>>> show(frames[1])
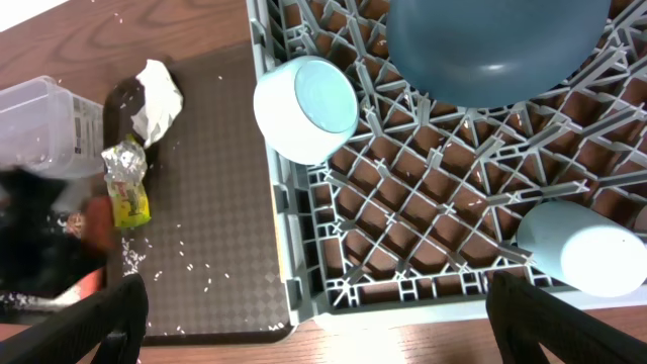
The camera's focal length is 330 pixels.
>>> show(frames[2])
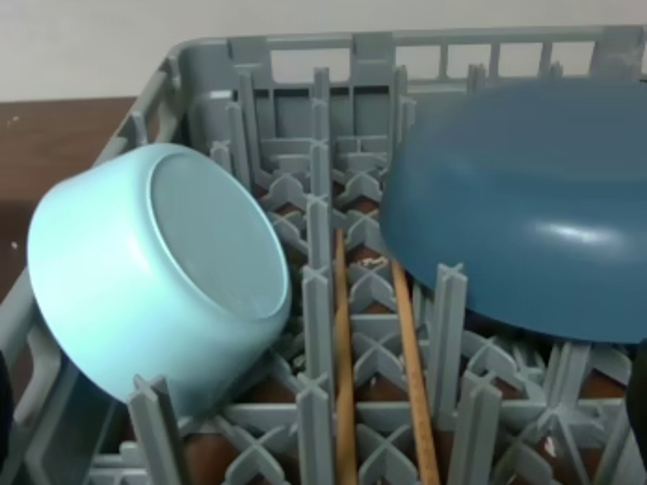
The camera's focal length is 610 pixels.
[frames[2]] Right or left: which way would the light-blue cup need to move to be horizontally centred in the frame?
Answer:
right
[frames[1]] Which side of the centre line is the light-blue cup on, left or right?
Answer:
right
